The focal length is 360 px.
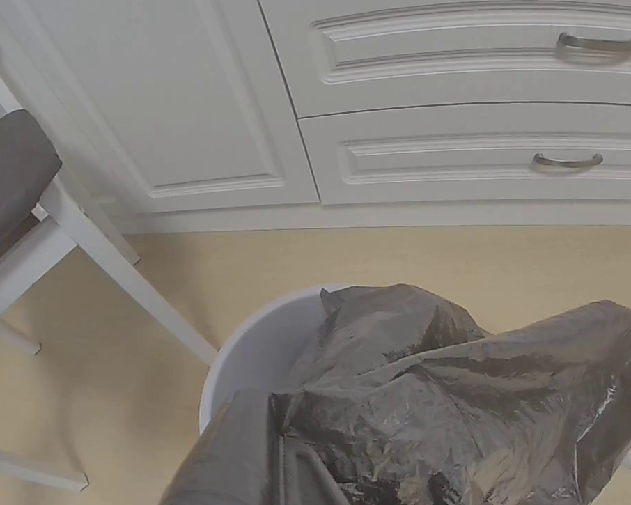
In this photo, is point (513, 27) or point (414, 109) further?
point (414, 109)

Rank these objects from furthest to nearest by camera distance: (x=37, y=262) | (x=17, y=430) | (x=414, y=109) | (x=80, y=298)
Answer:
(x=80, y=298)
(x=17, y=430)
(x=414, y=109)
(x=37, y=262)

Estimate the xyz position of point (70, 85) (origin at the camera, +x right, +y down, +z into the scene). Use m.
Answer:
(-0.397, -0.283, 0.480)

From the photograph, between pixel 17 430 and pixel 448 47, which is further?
pixel 17 430

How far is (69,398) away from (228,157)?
1.852 ft

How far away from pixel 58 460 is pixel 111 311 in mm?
327

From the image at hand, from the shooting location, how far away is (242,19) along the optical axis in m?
0.393

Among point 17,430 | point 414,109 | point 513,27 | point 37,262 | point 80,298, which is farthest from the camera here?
point 80,298

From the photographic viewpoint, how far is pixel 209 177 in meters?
0.632

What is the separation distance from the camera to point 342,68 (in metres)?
0.438

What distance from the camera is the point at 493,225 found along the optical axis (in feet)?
2.091

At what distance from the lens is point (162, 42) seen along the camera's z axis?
0.421 m

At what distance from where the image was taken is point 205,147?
22.56 inches

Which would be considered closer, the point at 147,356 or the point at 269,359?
the point at 269,359

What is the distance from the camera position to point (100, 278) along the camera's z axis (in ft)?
2.501

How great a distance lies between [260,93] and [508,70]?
0.329m

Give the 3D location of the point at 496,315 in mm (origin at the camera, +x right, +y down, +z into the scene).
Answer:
(287, 96, 541)

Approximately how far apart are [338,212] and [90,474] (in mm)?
654

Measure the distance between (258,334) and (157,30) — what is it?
0.415m

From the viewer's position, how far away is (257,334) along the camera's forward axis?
34.8cm

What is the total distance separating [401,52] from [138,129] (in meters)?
0.435

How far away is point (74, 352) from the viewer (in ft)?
2.109

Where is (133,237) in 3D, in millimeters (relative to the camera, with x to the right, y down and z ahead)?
(-453, -38, 828)
